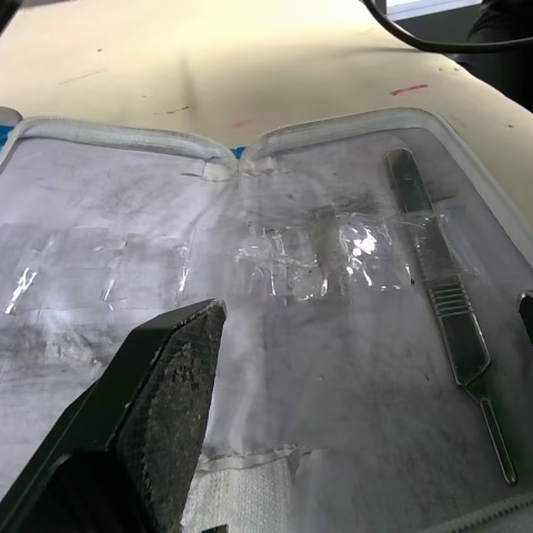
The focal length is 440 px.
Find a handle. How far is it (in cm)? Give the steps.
Location: (490, 416)
Opposite edges: (483, 398), (513, 484)
Span in the image = sqrt((513 - 483)^2 + (484 - 398)^2) = 91 px
Real span ≈ 1.6 cm
Depth = focal length * real span / span in the image = 440 * 1.6 / 91 = 7.7 cm
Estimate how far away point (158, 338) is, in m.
0.07
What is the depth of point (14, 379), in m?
0.09
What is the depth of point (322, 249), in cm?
12.0
